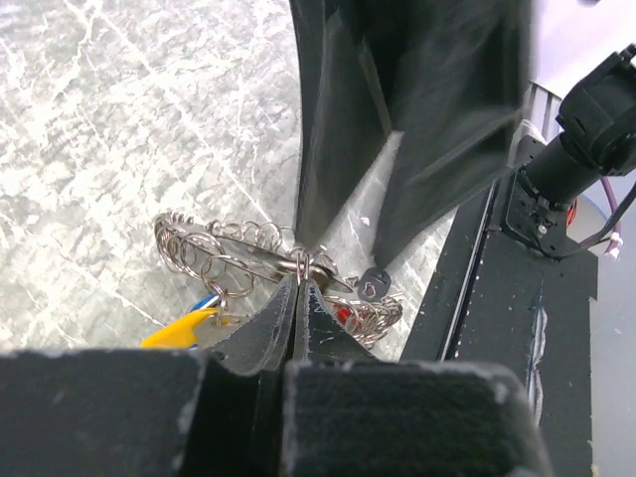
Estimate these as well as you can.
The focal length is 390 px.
### i need the depth for the point at 115,335
(a) 140mm (b) 225mm
b

### How far is the point at 184,319 located from the point at 426,455?
(a) 403mm (b) 229mm
b

### From the point at 201,68, how far is the point at 440,161?
(a) 329mm (b) 225mm (c) 154mm (d) 106mm
a

### I want to know how far the point at 201,68 is from the camera.
(a) 1070mm (b) 1774mm (c) 389mm (d) 645mm
c

### Seen from the camera, which is farther off, the point at 159,89 or the point at 184,319?
(a) the point at 184,319 (b) the point at 159,89
b

### From this vantage point, how far off is the point at 426,455?
(a) 15mm (b) 29mm (c) 55mm
b

### Camera-to-point at 440,161 range?
(a) 142mm (b) 101mm (c) 200mm (d) 282mm
a

### So how far away from us is the point at 434,271 in this picture?
(a) 1008mm (b) 336mm (c) 484mm (d) 699mm
b

